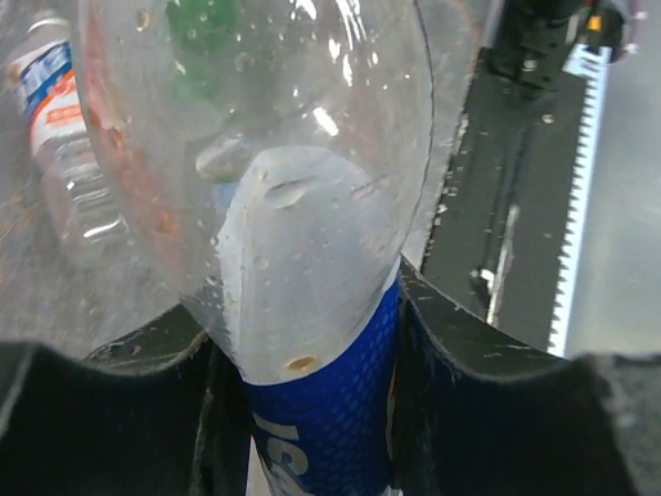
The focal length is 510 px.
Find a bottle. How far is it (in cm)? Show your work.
Position in the image: (89, 222)
Edge pixels: (30, 27), (98, 263)
Span in the image = √((98 - 30)² + (263 - 27)²) = 246 px
Real span ≈ 17.8 cm
Distance = focal length × real span / span in the image = 510 × 17.8 / 246 = 36.9 cm
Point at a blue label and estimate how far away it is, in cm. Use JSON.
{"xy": [49, 71], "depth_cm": 33.8}
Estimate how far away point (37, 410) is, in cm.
3.8
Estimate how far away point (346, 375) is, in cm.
7.9
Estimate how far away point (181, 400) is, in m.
0.06
